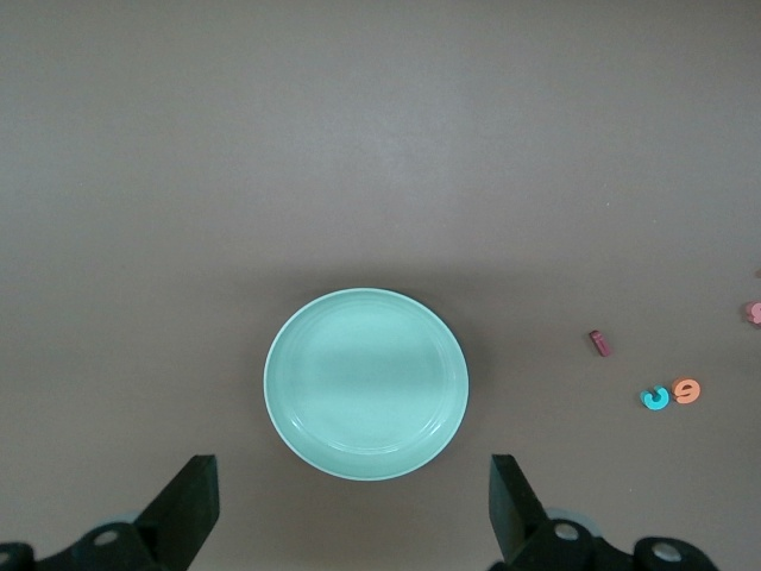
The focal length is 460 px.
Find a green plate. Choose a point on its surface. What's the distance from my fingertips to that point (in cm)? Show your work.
Where the fingertips would meet: at (355, 464), depth ≈ 16.4 cm
Green plate: at (365, 371), depth ≈ 46.6 cm
Ahead = object depth - fingertip depth = 46.6 - 16.4 = 30.2 cm
Right of the fingertips ≈ -0.8 cm
Down from the fingertips ≈ 2.0 cm
Total distance = √(ahead² + right² + down²) = √(30.2² + (-0.8)² + 2.0²) = 30.3 cm
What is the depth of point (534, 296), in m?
0.452
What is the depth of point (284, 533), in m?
0.505
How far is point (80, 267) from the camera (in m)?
0.453
